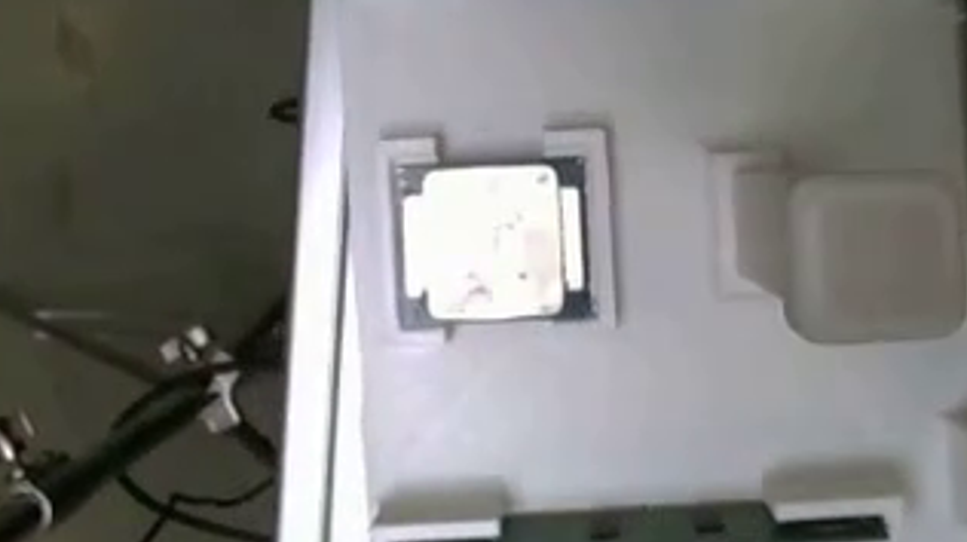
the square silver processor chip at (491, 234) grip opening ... 0.05 metres
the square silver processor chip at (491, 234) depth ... 0.33 metres
